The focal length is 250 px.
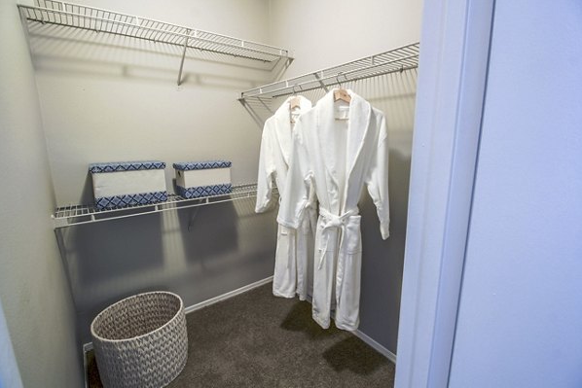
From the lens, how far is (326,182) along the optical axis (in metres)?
1.21

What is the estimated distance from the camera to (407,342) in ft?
1.78

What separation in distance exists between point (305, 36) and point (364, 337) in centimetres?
197

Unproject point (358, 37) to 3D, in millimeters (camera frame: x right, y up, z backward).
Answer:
(359, 835, -1354)

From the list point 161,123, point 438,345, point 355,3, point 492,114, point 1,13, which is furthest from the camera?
point 161,123

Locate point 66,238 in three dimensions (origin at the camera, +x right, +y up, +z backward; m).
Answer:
(-1.22, -0.24, -1.38)

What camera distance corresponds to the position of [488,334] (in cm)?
44

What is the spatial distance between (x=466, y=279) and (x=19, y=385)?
68 cm

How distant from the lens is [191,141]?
5.61ft

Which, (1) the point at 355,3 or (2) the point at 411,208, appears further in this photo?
(1) the point at 355,3

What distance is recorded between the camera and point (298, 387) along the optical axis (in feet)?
4.19

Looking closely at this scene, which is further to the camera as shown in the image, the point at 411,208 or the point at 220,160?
the point at 220,160

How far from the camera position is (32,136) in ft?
3.14

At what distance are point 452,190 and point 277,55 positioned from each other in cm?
167

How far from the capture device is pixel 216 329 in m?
1.66

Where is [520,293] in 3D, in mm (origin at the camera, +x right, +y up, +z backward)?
(358, -155, -398)

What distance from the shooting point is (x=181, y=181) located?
153 cm

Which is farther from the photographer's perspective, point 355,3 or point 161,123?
point 161,123

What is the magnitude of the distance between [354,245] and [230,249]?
1.13 m

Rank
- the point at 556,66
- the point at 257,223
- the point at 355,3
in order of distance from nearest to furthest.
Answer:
the point at 556,66 < the point at 355,3 < the point at 257,223

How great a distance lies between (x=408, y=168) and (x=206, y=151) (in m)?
1.30

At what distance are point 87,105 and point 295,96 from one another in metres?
1.13

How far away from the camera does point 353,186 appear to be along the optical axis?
3.87 feet
